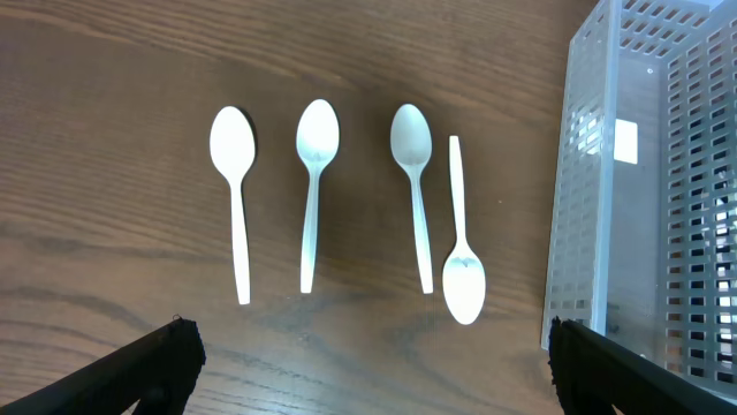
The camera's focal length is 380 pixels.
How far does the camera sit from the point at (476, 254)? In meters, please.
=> Estimated at 0.327 m.
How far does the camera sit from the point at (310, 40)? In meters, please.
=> Estimated at 0.366 m.
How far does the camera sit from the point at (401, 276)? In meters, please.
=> Estimated at 0.317 m.
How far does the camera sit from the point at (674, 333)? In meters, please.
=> Estimated at 0.314 m.
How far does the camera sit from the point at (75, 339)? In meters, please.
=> Estimated at 0.283 m.
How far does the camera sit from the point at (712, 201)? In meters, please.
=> Estimated at 0.305 m.
